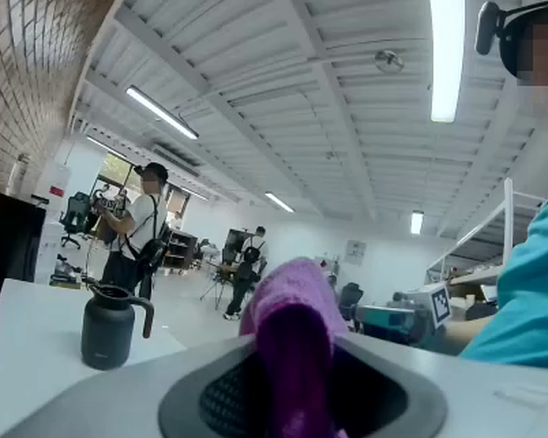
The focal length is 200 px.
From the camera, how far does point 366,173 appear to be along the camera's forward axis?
307.9cm

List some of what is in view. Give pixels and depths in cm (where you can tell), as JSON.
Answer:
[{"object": "kettle", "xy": [111, 324], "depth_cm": 38.9}, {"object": "cloth", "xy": [295, 366]}]

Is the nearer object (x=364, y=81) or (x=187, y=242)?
(x=364, y=81)

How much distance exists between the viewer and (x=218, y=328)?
267.1 centimetres

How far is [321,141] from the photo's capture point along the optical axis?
286.5cm

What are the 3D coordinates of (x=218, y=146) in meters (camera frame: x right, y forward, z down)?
(-1.099, 3.970, -1.437)

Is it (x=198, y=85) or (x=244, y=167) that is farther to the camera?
(x=244, y=167)

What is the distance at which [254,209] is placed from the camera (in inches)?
224.88

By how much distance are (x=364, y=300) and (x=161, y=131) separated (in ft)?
17.71

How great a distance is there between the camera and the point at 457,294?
1.66 m

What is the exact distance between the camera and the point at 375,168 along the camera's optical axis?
3.02 m

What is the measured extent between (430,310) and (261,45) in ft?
7.54

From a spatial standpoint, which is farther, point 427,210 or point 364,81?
point 427,210

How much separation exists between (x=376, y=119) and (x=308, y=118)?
84.0 centimetres

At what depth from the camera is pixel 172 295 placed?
10.927 feet

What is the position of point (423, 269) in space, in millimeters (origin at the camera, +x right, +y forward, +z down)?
(3299, 3814, 1090)

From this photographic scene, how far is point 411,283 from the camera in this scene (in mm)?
3807

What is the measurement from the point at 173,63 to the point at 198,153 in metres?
2.40
